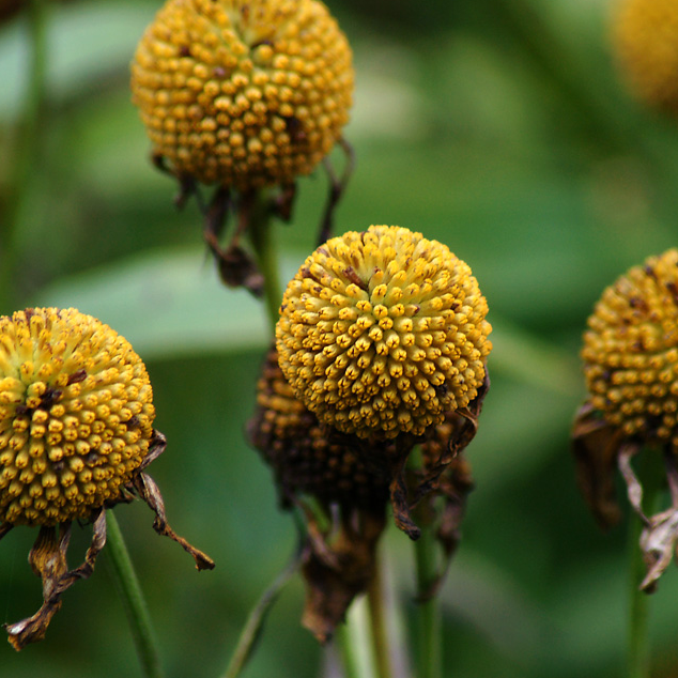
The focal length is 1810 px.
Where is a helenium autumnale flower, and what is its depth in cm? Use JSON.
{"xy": [45, 444], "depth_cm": 12.6}
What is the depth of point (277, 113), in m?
0.14
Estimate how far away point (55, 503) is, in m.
0.13
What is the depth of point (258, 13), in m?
0.14
